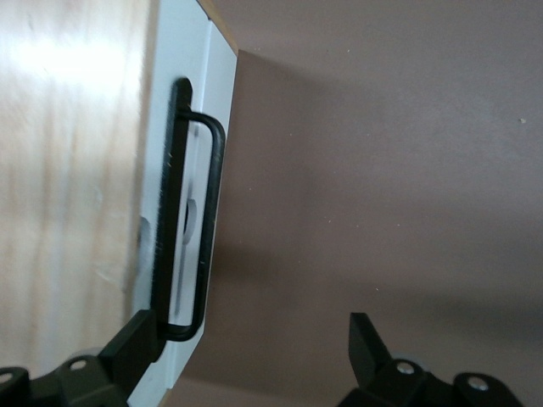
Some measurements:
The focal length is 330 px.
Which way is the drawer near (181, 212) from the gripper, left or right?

left

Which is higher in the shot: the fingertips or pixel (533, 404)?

the fingertips

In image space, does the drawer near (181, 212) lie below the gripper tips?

no

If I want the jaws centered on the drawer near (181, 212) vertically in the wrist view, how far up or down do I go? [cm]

up by 5.3 centimeters

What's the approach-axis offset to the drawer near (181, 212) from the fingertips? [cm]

~6.2 centimeters

